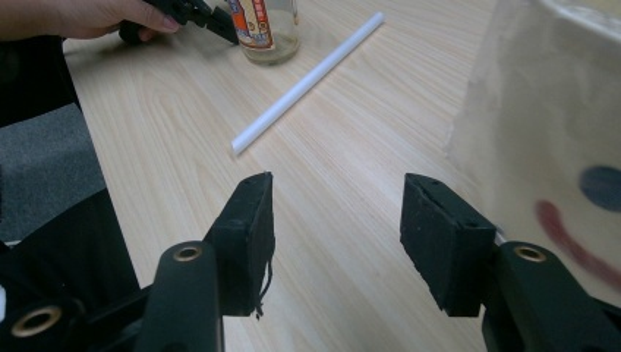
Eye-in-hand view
**Question:** Tell me how far into the scene point 230,217 sits, measured from the camera. [cm] No need to be exact.
**Answer:** 8cm

**Question:** Now find how far point 100,75 is from point 230,217. [cm] No need to be exact.
**Answer:** 36cm

**Question:** Which is nearer in depth, point 337,157 or point 35,282?
**Answer:** point 337,157

**Question:** How far is point 100,75 from me, looking through this camera, in cm? No need to be exact.
**Answer:** 34cm

**Question:** What is the direct line distance between point 318,38 and point 35,282, in cm? No need to be exact.
**Answer:** 36cm

**Question:** From the camera, how far is point 334,49, in cm? No need to be exact.
**Answer:** 33cm

**Question:** Tell me the distance from the viewpoint to point 511,125. [cm] No need to be exact.
**Answer:** 9cm

